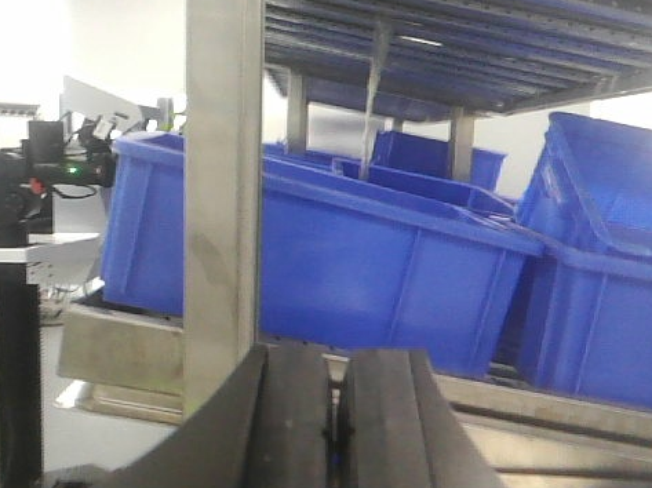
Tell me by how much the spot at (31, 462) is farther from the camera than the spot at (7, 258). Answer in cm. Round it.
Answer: ~43 centimetres
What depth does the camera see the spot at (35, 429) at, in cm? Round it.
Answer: ~142 centimetres
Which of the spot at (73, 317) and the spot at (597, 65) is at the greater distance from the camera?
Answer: The spot at (597, 65)
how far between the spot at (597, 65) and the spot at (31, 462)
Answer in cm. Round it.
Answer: ~135 centimetres
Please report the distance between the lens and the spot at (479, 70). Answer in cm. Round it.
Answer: ~130 centimetres
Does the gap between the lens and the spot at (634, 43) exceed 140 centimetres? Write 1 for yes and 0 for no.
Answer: 0
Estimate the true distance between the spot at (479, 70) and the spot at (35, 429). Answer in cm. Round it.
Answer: ~115 centimetres
